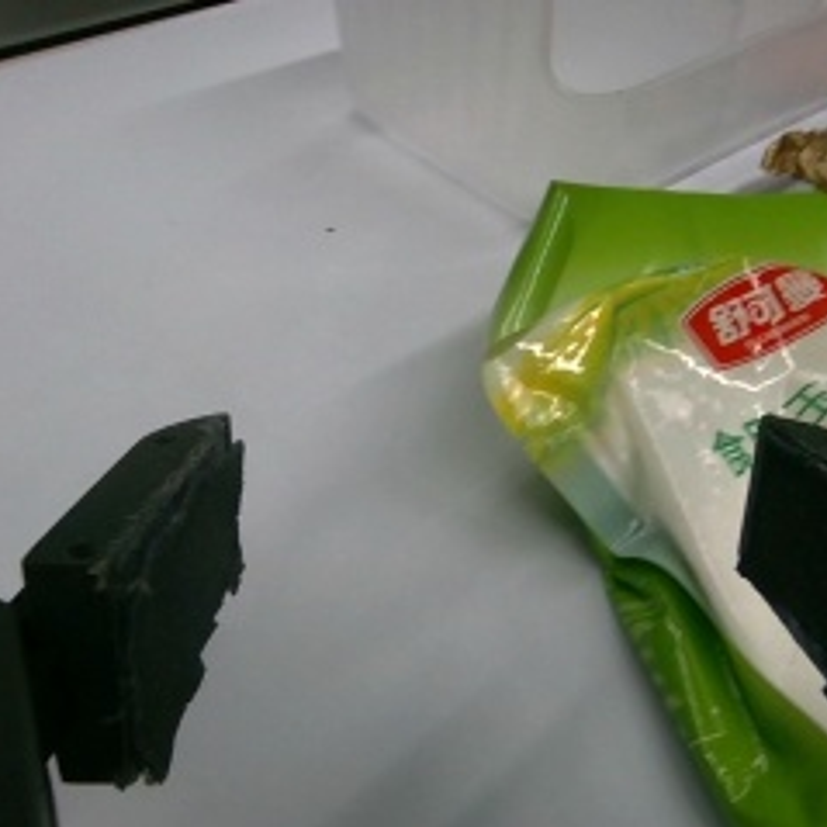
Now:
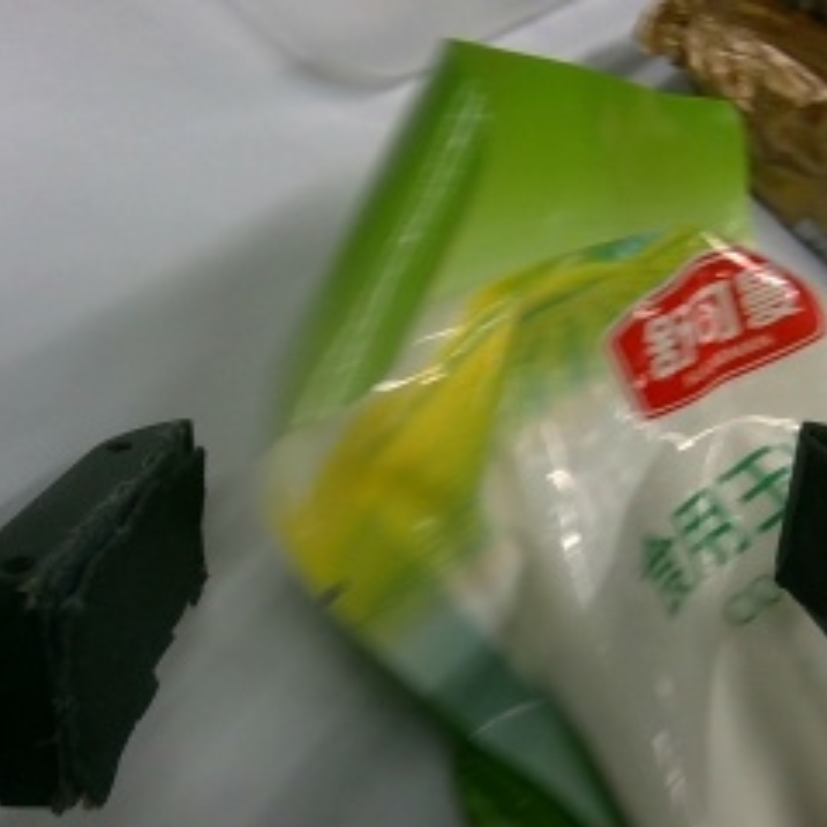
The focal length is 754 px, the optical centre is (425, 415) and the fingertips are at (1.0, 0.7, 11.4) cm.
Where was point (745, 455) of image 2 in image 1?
[797, 389]
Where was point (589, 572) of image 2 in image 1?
[675, 455]
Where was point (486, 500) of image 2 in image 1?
[611, 404]
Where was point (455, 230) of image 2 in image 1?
[563, 266]
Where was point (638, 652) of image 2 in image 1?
[710, 503]
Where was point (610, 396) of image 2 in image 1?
[689, 355]
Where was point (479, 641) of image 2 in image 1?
[611, 488]
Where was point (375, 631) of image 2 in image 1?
[546, 470]
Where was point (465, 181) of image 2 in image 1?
[564, 241]
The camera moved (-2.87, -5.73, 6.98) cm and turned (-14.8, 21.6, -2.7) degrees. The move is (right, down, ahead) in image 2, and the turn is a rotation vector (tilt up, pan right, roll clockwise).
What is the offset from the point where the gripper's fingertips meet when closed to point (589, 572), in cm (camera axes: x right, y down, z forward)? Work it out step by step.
Match in image 1: (675, 455)
Lens distortion: small
With the camera's turn undone = (675, 455) rotated by (14.8, -21.6, 2.7) degrees = (385, 263)
Disparity in y = 263 - 572 = -309 px
Pixels from centre = 263 - 415 = -152 px
Depth = (focal length * move down - pixels from centre * move ahead) / disparity = (754 * (-5.73) - (-152) * 6.98) / (-309) = (-4320.42 - (-1060.96)) / (-309) = -3259.46 / (-309) = 10.5 cm
Right of the camera = (x - centre x) * depth / focal length = (589 - 425) * 10.5 / 754 = 2.3 cm
Down from the camera = (y - centre y) * depth / focal length = (572 - 415) * 10.5 / 754 = 2.2 cm
Offset = (right, down, depth) - fingertips = (2.3, 2.2, 10.5) - (1.0, 0.7, 11.4) = (1.3, 1.5, -0.9) cm
Between the fingers? maybe
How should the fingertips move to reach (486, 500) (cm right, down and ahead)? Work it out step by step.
Match in image 1: (611, 404)
Lens distortion: small
With the camera's turn undone = (611, 404) rotated by (14.8, -21.6, 2.7) degrees = (328, 206)
Disparity in y = 206 - 500 = -294 px
Pixels from centre = 206 - 415 = -209 px
Depth = (focal length * move down - pixels from centre * move ahead) / disparity = (754 * (-5.73) - (-209) * 6.98) / (-294) = (-4320.42 - (-1458.82)) / (-294) = -2861.6 / (-294) = 9.7 cm
Right of the camera = (x - centre x) * depth / focal length = (486 - 425) * 9.7 / 754 = 0.8 cm
Down from the camera = (y - centre y) * depth / focal length = (500 - 415) * 9.7 / 754 = 1.1 cm
Offset = (right, down, depth) - fingertips = (0.8, 1.1, 9.7) - (1.0, 0.7, 11.4) = (-0.2, 0.4, -1.7) cm
Between the fingers? yes
